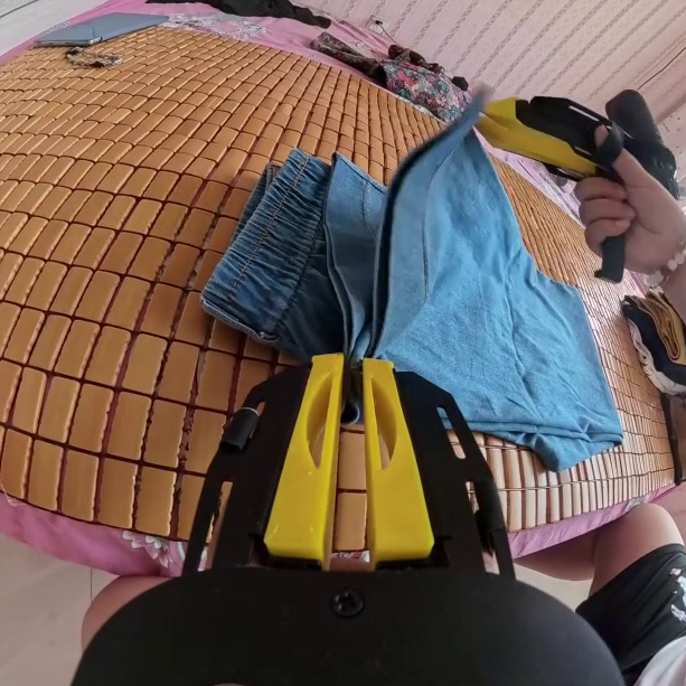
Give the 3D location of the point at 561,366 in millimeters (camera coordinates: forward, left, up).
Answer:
(341, -277, -28)

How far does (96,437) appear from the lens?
5.37 inches

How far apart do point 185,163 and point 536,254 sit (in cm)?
54.4

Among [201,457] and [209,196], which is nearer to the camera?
[201,457]

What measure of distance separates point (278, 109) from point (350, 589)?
0.471m

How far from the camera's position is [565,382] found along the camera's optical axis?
0.331 metres

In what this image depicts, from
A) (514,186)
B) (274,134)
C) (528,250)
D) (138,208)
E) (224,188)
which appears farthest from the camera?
(514,186)

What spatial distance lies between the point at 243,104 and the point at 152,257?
274mm

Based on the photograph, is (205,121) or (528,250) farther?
(528,250)

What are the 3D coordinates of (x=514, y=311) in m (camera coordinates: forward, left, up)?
(0.337, -0.201, 0.039)

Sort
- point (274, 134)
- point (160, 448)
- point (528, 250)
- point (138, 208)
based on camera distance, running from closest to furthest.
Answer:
1. point (160, 448)
2. point (138, 208)
3. point (274, 134)
4. point (528, 250)

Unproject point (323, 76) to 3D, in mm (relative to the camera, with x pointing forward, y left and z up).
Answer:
(471, 43, 499)

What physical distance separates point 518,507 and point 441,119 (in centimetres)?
78.6

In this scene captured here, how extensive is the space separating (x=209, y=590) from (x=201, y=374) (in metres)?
0.149

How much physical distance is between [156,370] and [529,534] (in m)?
0.341

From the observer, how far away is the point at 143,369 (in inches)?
6.44

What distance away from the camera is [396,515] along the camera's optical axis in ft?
0.211

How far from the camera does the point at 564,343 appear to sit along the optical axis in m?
0.371

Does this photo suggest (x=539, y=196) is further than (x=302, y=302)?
Yes

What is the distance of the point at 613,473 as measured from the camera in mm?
311

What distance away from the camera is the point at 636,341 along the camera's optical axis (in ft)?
1.856

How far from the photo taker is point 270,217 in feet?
0.676

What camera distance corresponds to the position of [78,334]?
0.501 ft
